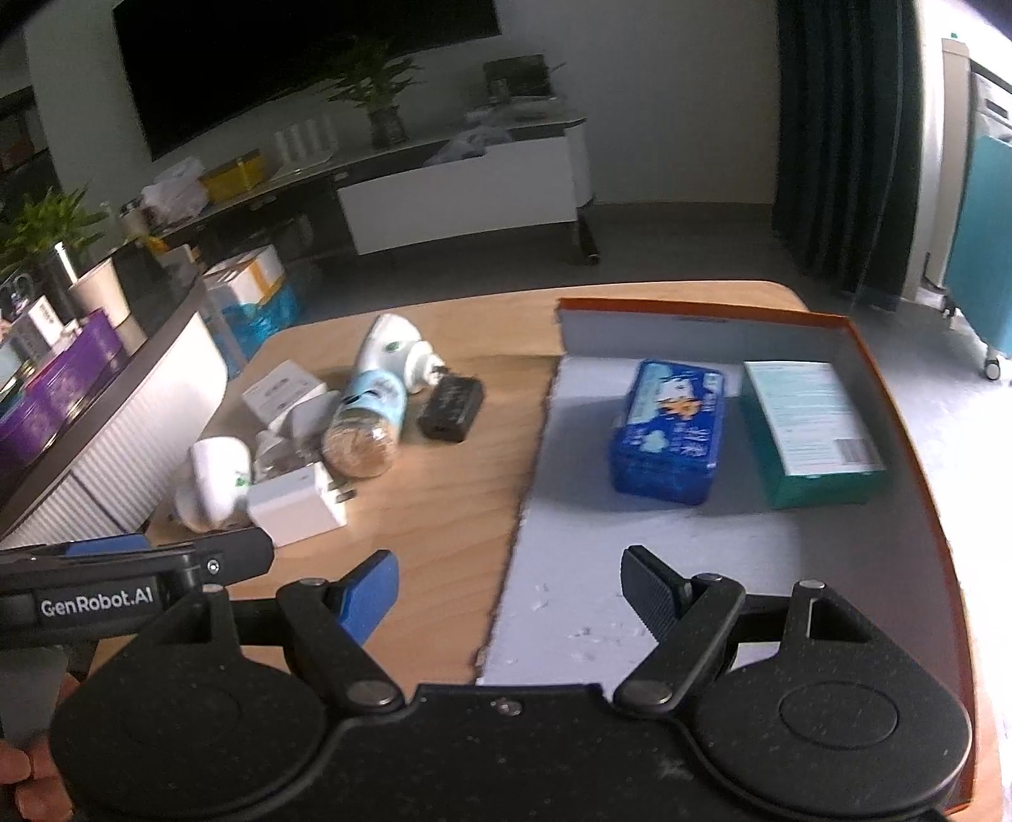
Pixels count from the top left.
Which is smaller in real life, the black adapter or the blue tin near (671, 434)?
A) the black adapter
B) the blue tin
A) the black adapter
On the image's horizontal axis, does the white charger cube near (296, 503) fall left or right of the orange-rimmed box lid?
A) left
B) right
A) left
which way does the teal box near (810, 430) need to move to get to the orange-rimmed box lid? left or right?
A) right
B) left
B) left
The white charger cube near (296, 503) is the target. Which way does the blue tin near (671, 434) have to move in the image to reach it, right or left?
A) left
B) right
A) left
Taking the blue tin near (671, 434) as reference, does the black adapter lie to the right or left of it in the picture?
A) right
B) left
B) left
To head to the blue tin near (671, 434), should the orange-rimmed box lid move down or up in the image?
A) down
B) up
B) up
